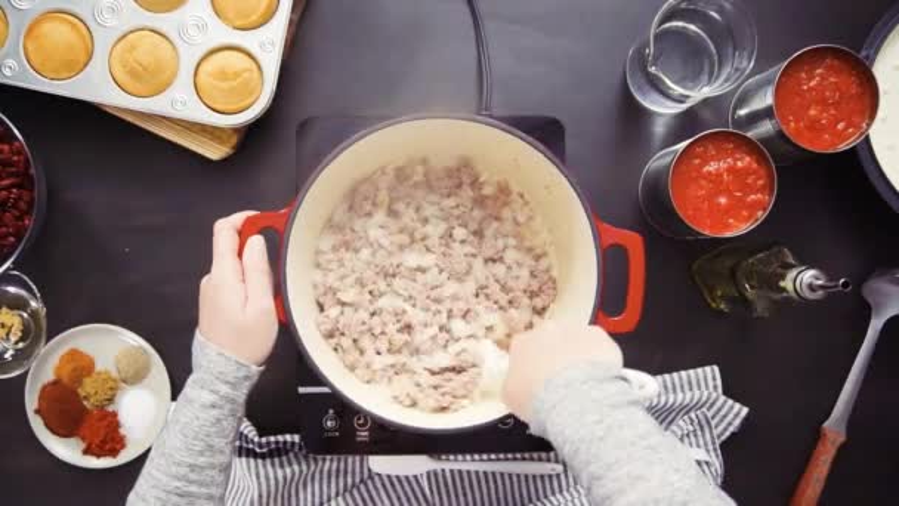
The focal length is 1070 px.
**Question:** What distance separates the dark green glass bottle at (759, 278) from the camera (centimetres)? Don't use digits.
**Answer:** one hundred three centimetres

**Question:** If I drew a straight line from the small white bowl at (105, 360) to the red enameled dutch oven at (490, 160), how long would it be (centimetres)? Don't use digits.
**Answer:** forty-three centimetres

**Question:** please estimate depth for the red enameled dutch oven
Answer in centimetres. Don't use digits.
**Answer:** ninety-six centimetres

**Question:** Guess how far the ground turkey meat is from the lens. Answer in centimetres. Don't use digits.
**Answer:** ninety-seven centimetres

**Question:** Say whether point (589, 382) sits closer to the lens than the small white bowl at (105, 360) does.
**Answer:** yep

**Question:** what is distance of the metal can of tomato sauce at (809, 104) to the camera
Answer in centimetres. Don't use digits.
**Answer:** ninety-nine centimetres

